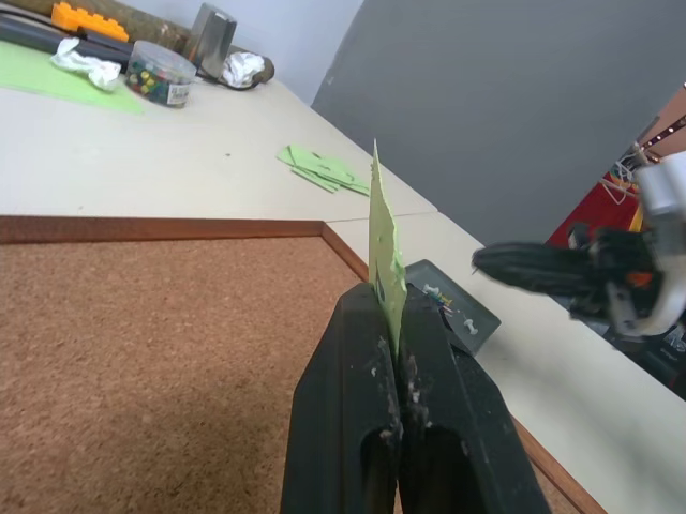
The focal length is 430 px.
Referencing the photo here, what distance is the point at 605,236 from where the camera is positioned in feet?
0.82

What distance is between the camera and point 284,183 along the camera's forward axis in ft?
1.36

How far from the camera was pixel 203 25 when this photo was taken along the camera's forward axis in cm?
52.8

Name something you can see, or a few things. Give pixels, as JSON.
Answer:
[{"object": "note", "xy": [383, 241]}]

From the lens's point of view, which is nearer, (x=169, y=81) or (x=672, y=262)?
(x=672, y=262)

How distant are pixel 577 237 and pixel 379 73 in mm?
658

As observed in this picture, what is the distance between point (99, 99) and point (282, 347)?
295 mm

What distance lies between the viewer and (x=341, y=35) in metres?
0.84

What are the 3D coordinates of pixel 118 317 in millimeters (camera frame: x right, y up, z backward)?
(-93, -23, -173)

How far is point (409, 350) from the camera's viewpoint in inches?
2.64

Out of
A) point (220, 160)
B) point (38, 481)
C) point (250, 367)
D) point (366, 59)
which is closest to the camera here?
point (38, 481)

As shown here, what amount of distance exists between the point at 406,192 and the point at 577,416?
1.284 feet

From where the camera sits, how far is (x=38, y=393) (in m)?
0.13

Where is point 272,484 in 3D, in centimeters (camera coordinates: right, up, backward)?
(-2.5, -8.0, -14.9)

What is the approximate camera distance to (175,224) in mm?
245

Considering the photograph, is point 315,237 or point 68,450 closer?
point 68,450

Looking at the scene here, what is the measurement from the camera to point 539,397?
33.1cm

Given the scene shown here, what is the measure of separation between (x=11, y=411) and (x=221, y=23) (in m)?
0.53
